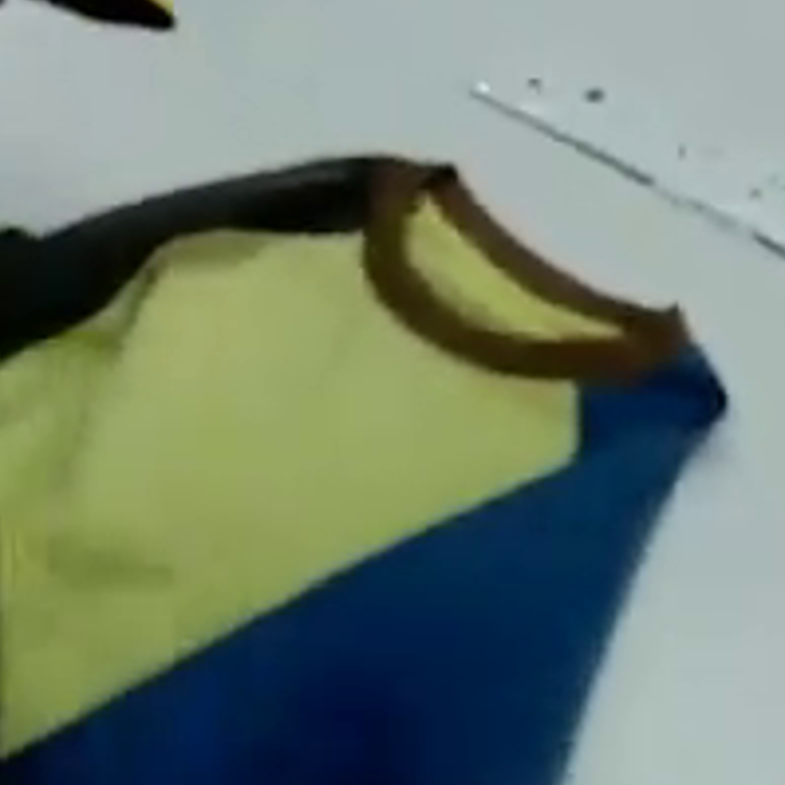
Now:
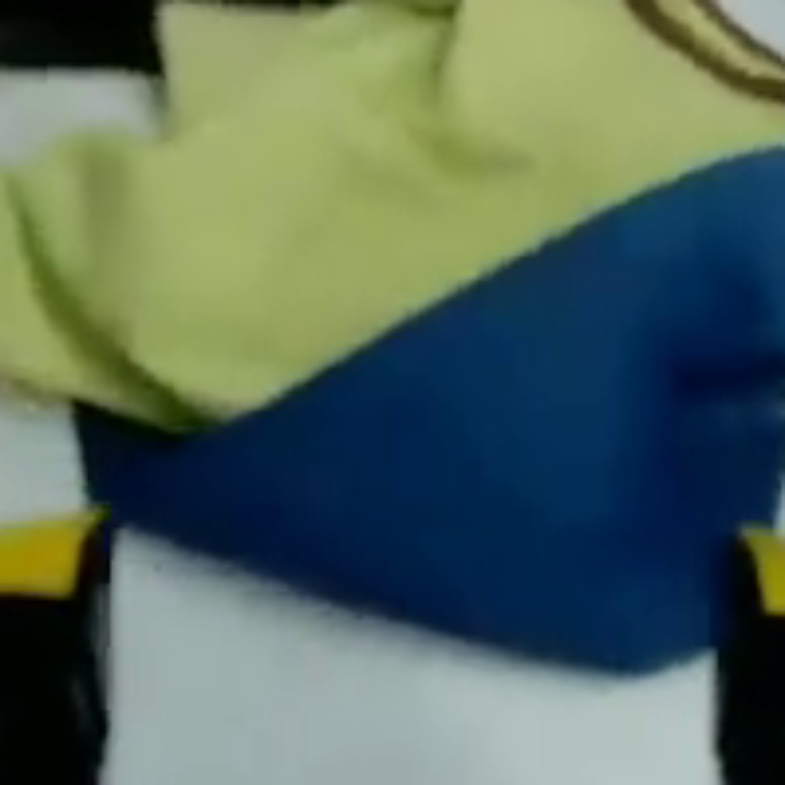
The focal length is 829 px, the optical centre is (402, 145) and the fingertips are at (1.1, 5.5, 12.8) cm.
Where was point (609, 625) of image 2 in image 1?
out of view
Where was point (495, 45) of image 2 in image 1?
[160, 386]
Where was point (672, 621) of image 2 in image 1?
out of view
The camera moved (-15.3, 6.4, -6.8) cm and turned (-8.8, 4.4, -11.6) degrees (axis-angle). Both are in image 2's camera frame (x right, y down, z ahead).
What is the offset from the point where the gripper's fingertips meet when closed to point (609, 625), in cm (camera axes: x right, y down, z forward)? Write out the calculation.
Match in image 1: out of view, so can't triangulate
Depth ≈ 17.0 cm
Right of the camera ≈ 4.9 cm
Down from the camera ≈ 11.5 cm
Offset = (right, down, depth) − fingertips = (4.9, 11.5, 17.0) − (1.1, 5.5, 12.8) = (3.8, 6.0, 4.2) cm
Between the fingers? no
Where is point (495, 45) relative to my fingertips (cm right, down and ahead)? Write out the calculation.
Match in image 1: (160, 386)
Lens distortion: significant, but it mostly cancels in the depth
Corrected for the turn = (160, 386) rotated by (8.8, -4.4, 11.6) degrees = (66, 199)
Shift in x = 66 − 495 = -429 px
Pixels from centre = 66 − 402 = -336 px
Depth = (focal length × move right − pixels from centre × move ahead) ÷ shift = (829 × (-15.3) − (-336) × (-6.8)) ÷ (-429) = (-12683.7 − 2284.8) ÷ (-429) = -14968.5 ÷ (-429) = 34.9 cm
Right of the camera = (x − centre x) × depth ÷ focal length = (495 − 402) × 34.9 ÷ 829 = 3.9 cm
Down from the camera = (y − centre y) × depth ÷ focal length = (45 − 145) × 34.9 ÷ 829 = -4.2 cm
Offset = (right, down, depth) − fingertips = (3.9, -4.2, 34.9) − (1.1, 5.5, 12.8) = (2.8, -9.7, 22.1) cm
Between the fingers? no
